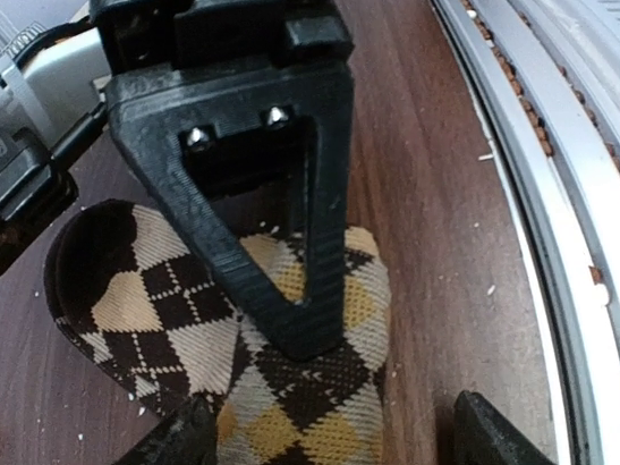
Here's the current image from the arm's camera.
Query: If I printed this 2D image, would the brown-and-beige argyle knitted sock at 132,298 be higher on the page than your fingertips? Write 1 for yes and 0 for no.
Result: 1.
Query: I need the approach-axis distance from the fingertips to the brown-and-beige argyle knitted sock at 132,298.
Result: 2.2 in along the approach axis.
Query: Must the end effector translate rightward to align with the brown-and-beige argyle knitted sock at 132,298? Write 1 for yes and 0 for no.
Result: 0
